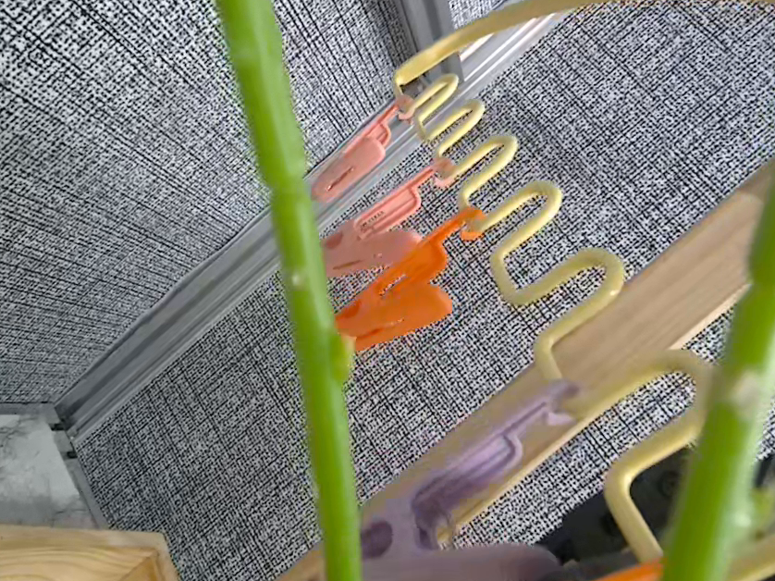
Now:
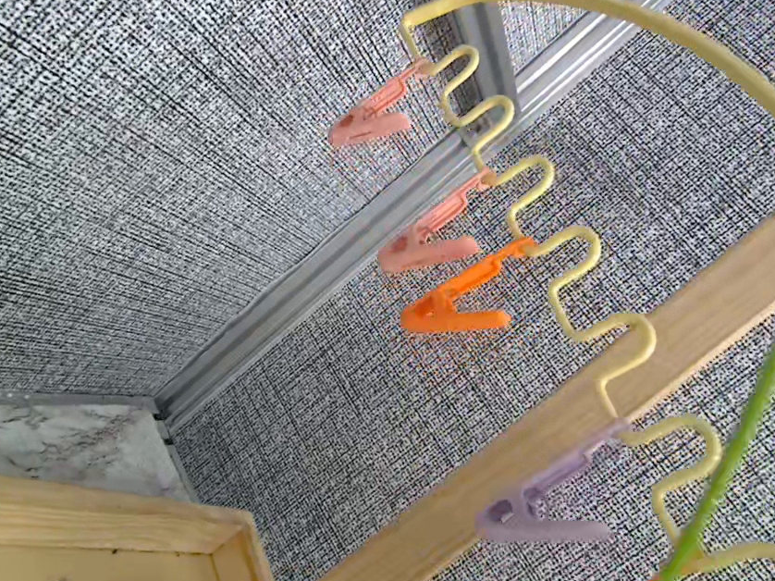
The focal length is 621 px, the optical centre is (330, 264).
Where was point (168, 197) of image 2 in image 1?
[49, 166]
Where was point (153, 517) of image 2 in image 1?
[32, 551]
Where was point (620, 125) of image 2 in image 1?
[569, 97]
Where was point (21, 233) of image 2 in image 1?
out of view
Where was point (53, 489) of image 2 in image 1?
out of view
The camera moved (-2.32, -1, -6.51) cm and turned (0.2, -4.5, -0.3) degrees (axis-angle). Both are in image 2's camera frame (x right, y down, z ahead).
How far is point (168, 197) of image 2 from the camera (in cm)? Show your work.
Match in image 1: (49, 166)
Lens distortion: small
Without the rotation = (49, 166) rotated by (-0.2, 4.5, 0.3) degrees = (106, 170)
Parallax in x = 106 − 168 = -62 px
Pixels from centre = 106 − 330 = -224 px
Depth = (focal length × move right − pixels from centre × move ahead) / parallax = (621 × (-2.32) − (-224) × (-6.51)) / (-62) = (-1440.72 − 1458.24) / (-62) = -2898.96 / (-62) = 46.8 cm
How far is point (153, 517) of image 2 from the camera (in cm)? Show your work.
Match in image 1: (32, 551)
Lens distortion: small, but non-square pixels can throw off triangulation
Estimated depth ≈ 46.2 cm
